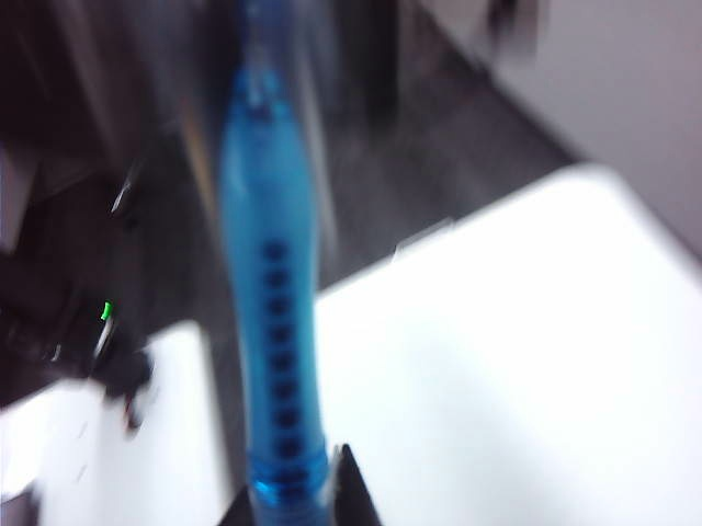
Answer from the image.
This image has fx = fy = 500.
The distance between the lens and the spot at pixel <195, 295> is 1.69 m.
The distance between the lens and the spot at pixel <453, 178> is 1.63 m.
The distance between the lens and the spot at pixel <479, 185> is 1.57 m.
The distance between the lens and the spot at pixel <486, 310> is 0.57 m.
The distance between the lens and the spot at pixel <378, 448> is 0.51 m.
The distance between the lens and the spot at pixel <140, 209> is 2.12 m.
The range from the camera to the spot at pixel <602, 386> is 0.48 m.
